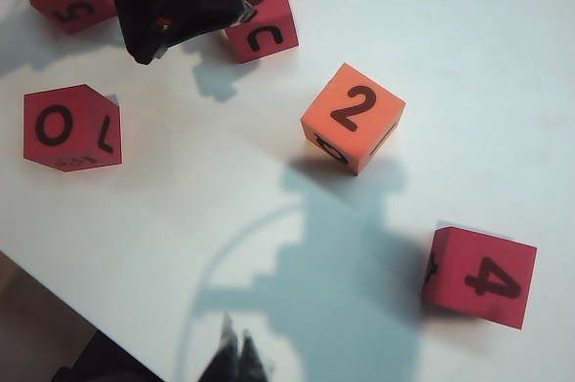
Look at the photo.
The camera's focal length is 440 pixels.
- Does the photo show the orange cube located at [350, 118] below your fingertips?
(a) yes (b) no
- (b) no
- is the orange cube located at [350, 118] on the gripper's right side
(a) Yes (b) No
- (a) Yes
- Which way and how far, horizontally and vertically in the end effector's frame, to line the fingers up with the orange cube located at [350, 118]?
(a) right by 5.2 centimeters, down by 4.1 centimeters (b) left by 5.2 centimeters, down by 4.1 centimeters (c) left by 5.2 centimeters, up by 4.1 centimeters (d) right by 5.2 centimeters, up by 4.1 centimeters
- (a) right by 5.2 centimeters, down by 4.1 centimeters
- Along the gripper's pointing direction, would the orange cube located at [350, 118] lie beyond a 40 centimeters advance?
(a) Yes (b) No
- (b) No
